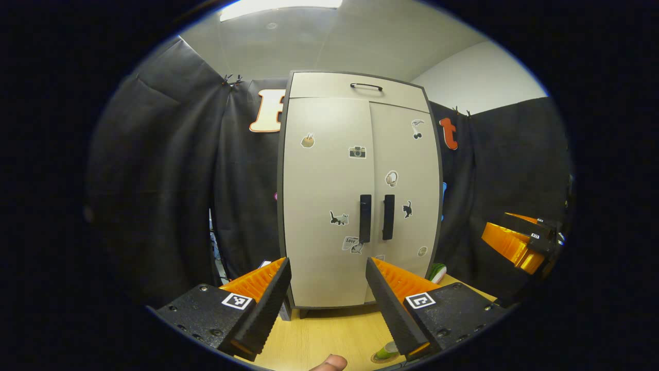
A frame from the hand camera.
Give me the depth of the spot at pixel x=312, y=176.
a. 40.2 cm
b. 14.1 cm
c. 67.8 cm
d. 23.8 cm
a.
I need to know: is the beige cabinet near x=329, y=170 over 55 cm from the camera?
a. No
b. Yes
a.
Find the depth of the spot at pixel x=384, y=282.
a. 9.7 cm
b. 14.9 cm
a.
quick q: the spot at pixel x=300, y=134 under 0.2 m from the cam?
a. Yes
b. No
b.
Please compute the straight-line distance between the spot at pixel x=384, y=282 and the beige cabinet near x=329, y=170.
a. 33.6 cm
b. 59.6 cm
a.
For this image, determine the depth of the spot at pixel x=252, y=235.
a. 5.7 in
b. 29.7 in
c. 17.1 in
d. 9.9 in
b.
